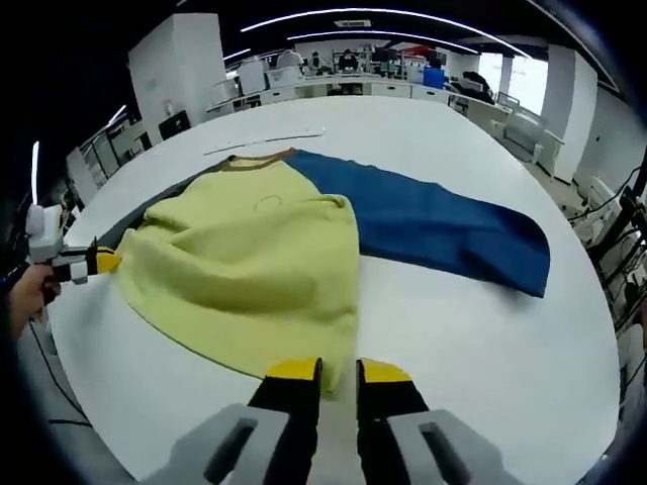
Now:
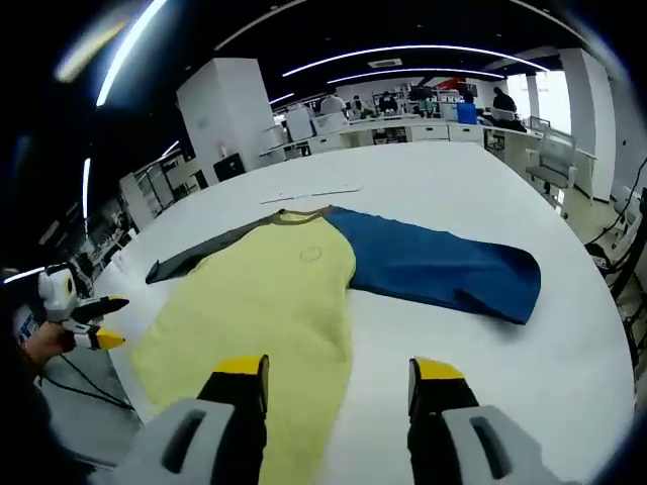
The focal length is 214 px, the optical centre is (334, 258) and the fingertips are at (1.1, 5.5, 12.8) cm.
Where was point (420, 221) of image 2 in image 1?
[401, 171]
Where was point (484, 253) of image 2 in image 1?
[483, 212]
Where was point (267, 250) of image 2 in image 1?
[215, 199]
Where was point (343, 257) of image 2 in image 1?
[311, 207]
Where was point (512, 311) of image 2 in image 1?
[525, 280]
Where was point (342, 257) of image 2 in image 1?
[310, 207]
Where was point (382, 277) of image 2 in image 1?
[365, 232]
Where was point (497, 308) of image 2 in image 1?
[510, 276]
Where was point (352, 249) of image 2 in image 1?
[322, 197]
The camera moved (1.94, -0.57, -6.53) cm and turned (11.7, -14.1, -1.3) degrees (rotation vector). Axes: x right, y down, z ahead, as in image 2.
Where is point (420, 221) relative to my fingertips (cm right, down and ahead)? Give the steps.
Match in image 1: (401, 171)
Lens distortion: small
With the camera's turn undone = (401, 171) rotated by (-11.7, 14.1, 1.3) degrees = (460, 214)
Parallax in x = 460 - 420 = 40 px
Pixels from centre = 460 - 334 = 126 px
Depth = (focal length × move right - pixels from centre × move ahead) / parallax = (214 × 1.94 - 126 × (-6.53)) / 40 = (415.16 - (-822.78)) / 40 = 1237.94 / 40 = 30.9 cm
Right of the camera ≈ 13.3 cm
Down from the camera ≈ -5.7 cm
Offset = (right, down, depth) - fingertips = (13.3, -5.7, 30.9) - (1.1, 5.5, 12.8) = (12.2, -11.2, 18.1) cm
Is that point where the fingertips would close? no
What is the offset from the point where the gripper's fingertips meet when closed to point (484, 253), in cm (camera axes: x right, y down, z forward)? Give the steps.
Match in image 1: (483, 212)
Lens distortion: noticeable, but triangulation still works here
With the camera's turn undone = (483, 212) rotated by (-11.7, 14.1, 1.3) degrees = (575, 256)
Parallax in x = 575 - 484 = 91 px
Pixels from centre = 575 - 334 = 241 px
Depth = (focal length × move right - pixels from centre × move ahead) / parallax = (214 × 1.94 - 241 × (-6.53)) / 91 = (415.16 - (-1573.73)) / 91 = 1988.89 / 91 = 21.9 cm
Right of the camera ≈ 18.8 cm
Down from the camera ≈ -0.7 cm
Offset = (right, down, depth) - fingertips = (18.8, -0.7, 21.9) - (1.1, 5.5, 12.8) = (17.7, -6.2, 9.1) cm
Is that point where the fingertips would close? no
